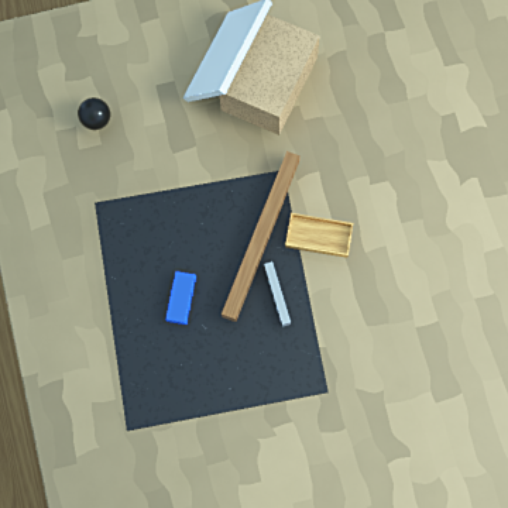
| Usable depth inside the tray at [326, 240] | 10 mm |
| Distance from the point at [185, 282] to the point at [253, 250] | 95 mm |
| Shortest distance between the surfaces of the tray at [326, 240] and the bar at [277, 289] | 29 mm |
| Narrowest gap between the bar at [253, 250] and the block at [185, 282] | 43 mm |
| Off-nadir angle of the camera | 15 degrees |
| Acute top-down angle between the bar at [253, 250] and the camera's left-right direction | 69 degrees |
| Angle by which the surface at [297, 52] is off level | 0 degrees |
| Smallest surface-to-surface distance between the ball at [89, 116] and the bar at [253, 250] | 236 mm |
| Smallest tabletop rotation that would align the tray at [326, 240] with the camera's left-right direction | 10 degrees |
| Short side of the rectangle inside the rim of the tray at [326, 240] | 40 mm |
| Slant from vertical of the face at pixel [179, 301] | 89 degrees |
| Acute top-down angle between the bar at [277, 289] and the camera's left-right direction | 74 degrees |
